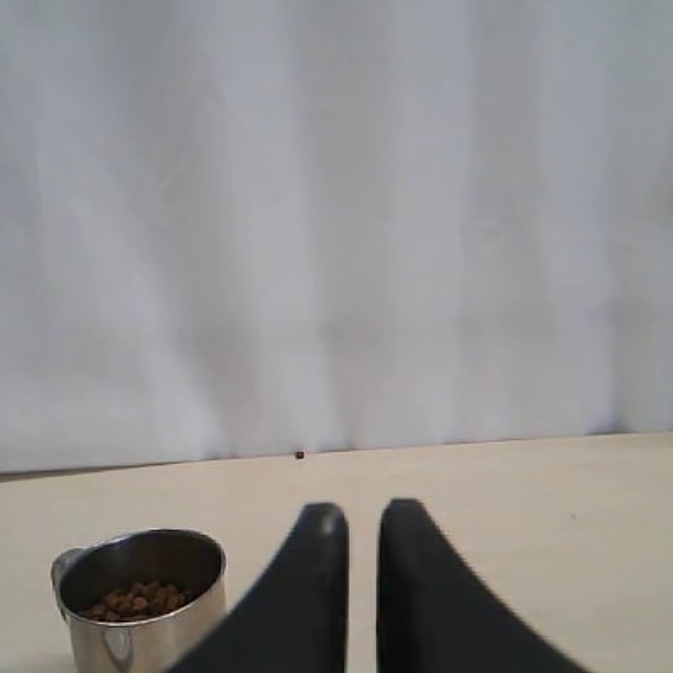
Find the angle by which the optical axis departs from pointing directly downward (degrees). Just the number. 73
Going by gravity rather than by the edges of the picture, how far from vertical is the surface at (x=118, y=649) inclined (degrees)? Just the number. 7
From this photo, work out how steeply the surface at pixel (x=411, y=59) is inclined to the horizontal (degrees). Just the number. 88
